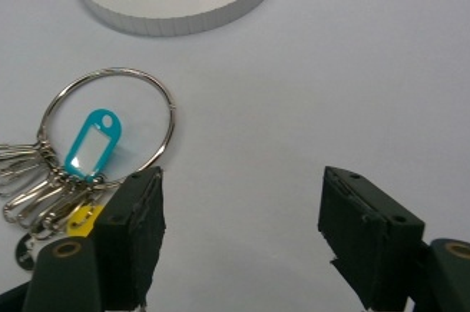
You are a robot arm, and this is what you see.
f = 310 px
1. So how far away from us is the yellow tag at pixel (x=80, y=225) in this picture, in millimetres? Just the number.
164
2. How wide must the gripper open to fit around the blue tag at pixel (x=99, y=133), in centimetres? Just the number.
2
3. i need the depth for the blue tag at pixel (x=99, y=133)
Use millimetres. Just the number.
174
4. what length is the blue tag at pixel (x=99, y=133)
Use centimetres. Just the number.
4
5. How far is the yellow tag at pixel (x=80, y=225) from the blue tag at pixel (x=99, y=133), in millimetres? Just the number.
51
